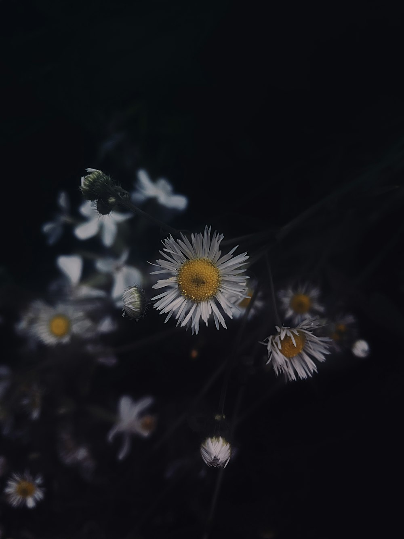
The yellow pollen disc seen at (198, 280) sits 87 mm from the camera.
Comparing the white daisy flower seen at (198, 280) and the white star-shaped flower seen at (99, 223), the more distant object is the white star-shaped flower.
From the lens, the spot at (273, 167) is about 123 mm away.
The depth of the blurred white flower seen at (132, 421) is 122 mm.
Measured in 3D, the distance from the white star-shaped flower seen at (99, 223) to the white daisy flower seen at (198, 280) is 38 mm.
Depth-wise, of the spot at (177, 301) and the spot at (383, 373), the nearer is the spot at (177, 301).
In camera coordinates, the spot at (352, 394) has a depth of 124 mm.
